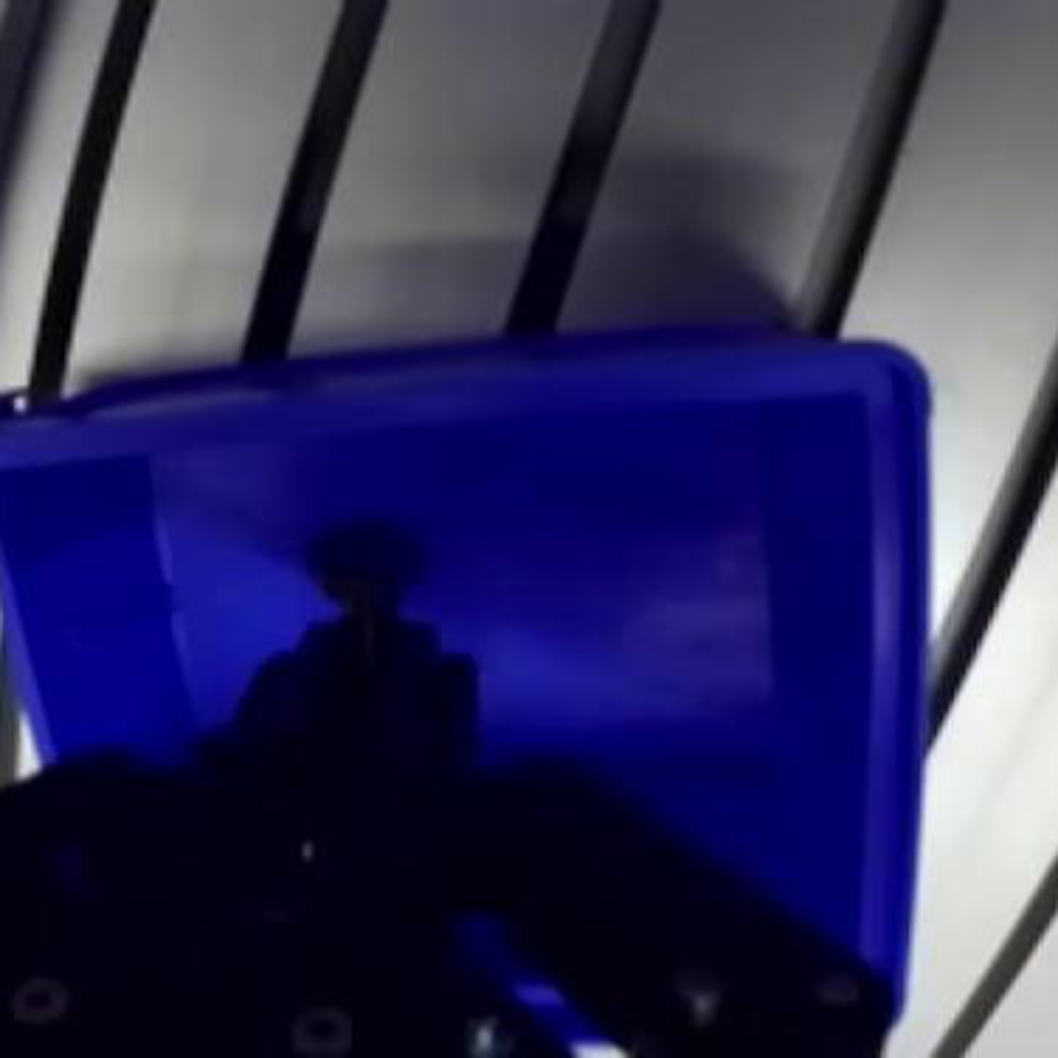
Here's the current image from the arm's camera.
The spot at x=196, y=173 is 0 millimeters above the work surface.
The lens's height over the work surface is 200 millimeters.
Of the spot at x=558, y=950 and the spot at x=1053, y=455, the spot at x=558, y=950 is higher.
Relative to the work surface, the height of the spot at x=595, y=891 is 106 millimeters.
